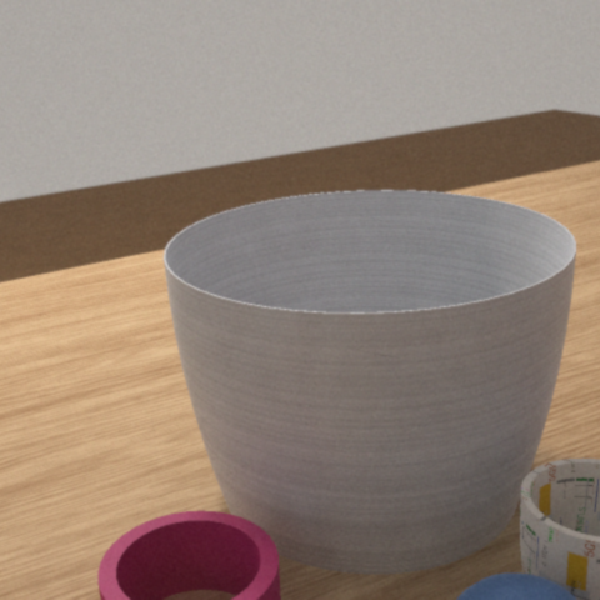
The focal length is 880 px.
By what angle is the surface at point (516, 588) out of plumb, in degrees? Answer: roughly 82°
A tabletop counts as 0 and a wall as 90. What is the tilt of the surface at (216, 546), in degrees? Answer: roughly 90°
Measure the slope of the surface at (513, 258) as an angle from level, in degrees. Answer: roughly 86°
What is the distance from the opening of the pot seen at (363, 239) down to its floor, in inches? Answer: roughly 6.6 inches
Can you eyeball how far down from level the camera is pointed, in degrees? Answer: roughly 21°
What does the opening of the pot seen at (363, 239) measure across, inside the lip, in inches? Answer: roughly 9.7 inches
